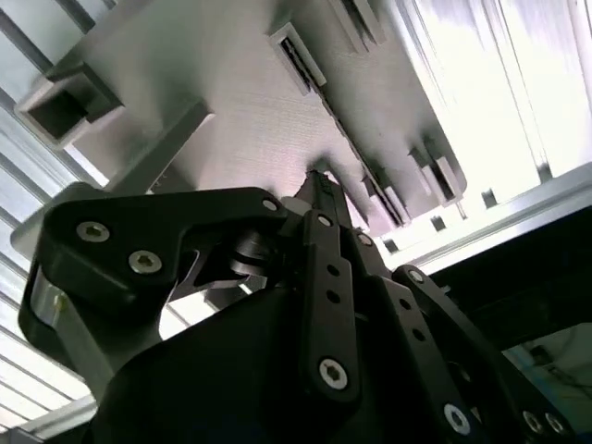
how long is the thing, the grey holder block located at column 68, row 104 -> Around 48 millimetres.
